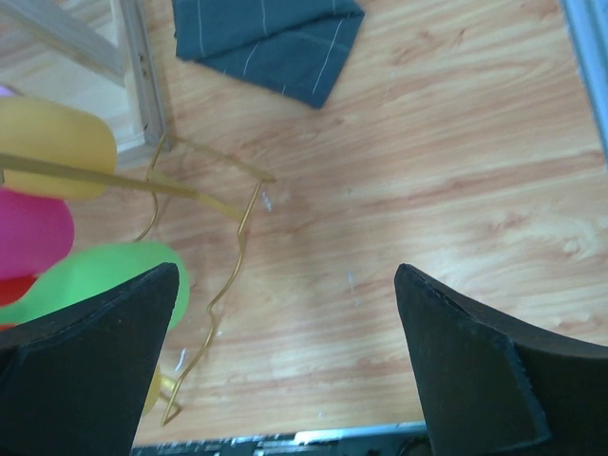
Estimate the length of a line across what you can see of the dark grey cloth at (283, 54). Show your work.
Actual span ≈ 22.4 cm
Endpoints: (176, 54), (348, 54)
Span in the image = 348 - 176 = 172 px
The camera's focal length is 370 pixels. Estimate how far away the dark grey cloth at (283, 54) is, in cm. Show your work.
Distance = focal length · actual span / span in the image = 370 · 22.4 / 172 = 48.2 cm
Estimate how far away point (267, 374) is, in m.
0.474
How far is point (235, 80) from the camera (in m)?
0.499
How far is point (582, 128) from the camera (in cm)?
39.0
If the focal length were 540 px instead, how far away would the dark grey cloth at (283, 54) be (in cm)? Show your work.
Distance = focal length · actual span / span in the image = 540 · 22.4 / 172 = 70.3 cm
